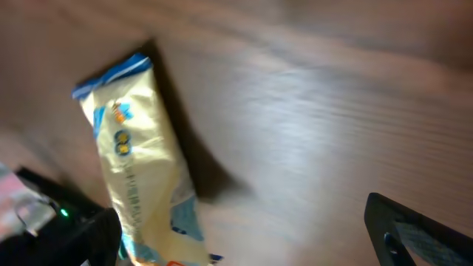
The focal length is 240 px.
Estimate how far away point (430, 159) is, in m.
0.14
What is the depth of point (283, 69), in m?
0.14
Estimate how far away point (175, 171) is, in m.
0.20
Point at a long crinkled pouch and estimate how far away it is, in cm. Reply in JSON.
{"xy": [140, 170], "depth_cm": 18.7}
